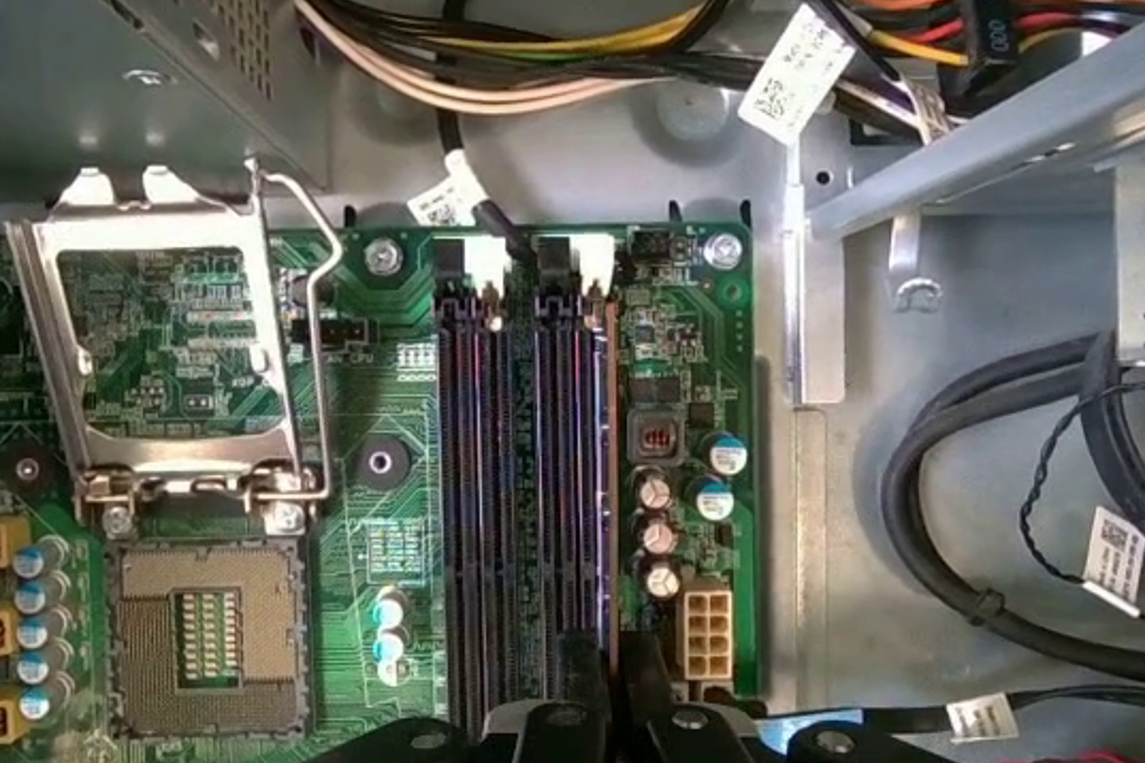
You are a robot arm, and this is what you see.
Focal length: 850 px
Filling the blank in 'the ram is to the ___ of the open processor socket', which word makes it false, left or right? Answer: left
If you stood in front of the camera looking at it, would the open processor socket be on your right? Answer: yes
